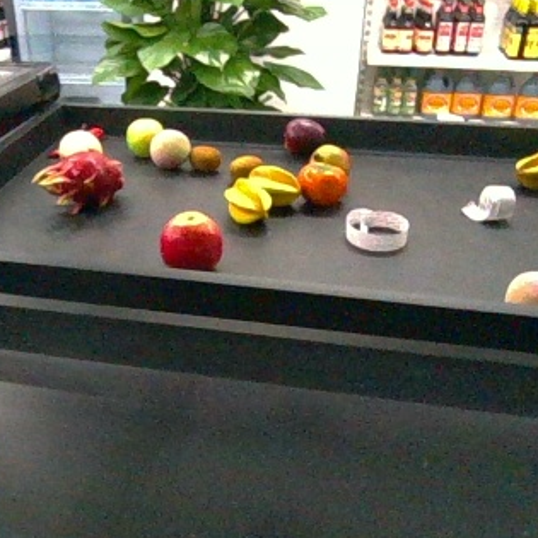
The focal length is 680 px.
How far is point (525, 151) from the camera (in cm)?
137.5
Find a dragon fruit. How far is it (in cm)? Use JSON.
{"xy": [84, 178], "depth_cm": 118.2}
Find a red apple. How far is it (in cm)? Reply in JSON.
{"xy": [190, 241], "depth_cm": 99.5}
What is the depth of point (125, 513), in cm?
64.2
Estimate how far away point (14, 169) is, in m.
1.356
